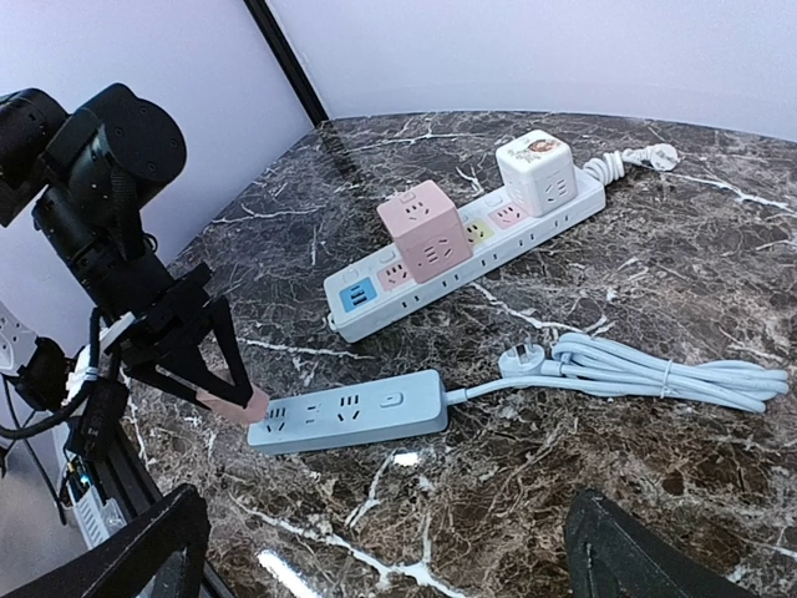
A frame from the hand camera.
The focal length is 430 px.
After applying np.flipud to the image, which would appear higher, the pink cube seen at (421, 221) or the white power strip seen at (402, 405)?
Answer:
the white power strip
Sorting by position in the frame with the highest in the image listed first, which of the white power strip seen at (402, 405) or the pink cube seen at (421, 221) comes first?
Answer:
the pink cube
